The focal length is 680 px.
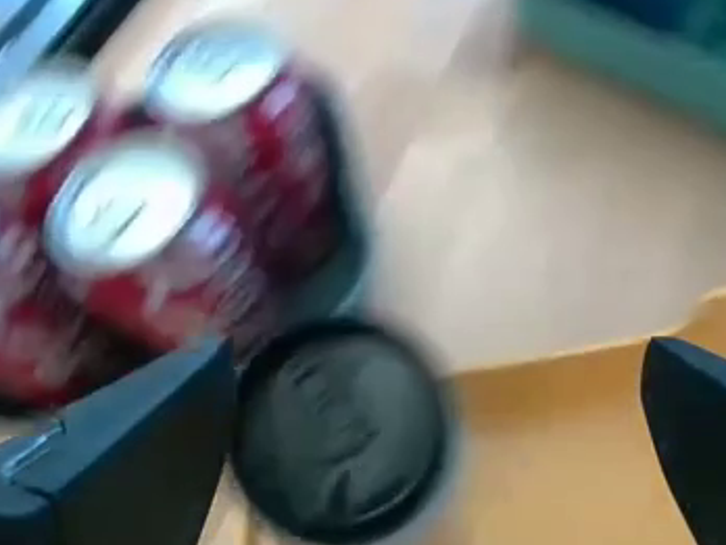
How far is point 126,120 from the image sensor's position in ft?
0.887

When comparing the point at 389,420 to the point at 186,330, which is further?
the point at 186,330

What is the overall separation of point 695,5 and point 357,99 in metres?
0.190

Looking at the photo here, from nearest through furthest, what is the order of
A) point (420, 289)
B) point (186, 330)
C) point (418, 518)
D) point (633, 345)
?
point (418, 518) → point (186, 330) → point (633, 345) → point (420, 289)

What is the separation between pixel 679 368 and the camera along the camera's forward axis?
9.4 cm

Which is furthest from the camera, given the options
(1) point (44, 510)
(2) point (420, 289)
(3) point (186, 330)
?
(2) point (420, 289)

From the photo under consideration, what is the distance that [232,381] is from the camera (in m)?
0.107

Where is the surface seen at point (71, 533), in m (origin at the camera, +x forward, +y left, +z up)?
(0.062, 0.027, -0.024)

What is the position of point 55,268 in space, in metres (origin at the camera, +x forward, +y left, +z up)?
(0.263, 0.121, 0.002)

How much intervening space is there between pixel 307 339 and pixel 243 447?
0.030 meters

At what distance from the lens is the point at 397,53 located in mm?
427

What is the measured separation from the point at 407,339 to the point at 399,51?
1.011 feet

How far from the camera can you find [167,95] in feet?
0.852

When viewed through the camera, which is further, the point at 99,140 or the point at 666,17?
the point at 666,17

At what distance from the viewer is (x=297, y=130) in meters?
0.278

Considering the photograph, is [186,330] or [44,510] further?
[186,330]

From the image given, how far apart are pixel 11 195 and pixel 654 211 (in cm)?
29.9

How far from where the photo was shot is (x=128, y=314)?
24.1 centimetres

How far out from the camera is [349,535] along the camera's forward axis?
5.71 inches

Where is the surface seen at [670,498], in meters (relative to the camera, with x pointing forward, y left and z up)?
(0.284, -0.128, -0.094)

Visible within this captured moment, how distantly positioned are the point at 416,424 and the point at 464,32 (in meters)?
0.337

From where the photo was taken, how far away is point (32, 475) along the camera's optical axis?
63 mm

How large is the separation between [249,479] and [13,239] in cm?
14.9
